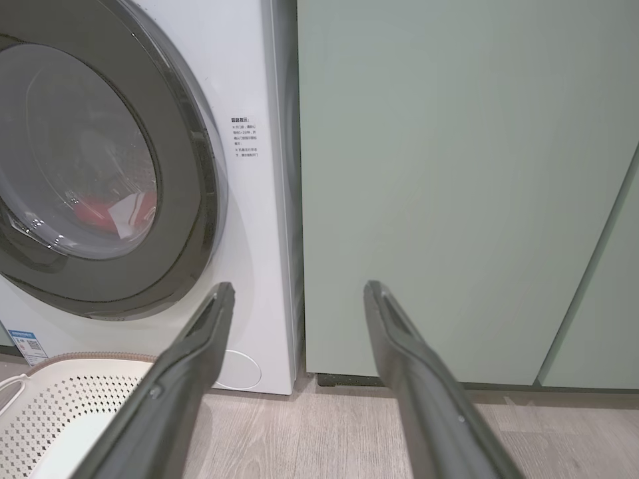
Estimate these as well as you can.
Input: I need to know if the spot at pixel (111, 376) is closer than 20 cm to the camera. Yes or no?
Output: No
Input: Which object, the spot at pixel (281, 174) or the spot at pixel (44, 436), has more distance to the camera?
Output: The spot at pixel (44, 436)
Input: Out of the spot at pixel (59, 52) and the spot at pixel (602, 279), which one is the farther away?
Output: The spot at pixel (602, 279)
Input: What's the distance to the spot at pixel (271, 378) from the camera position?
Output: 62.7 cm
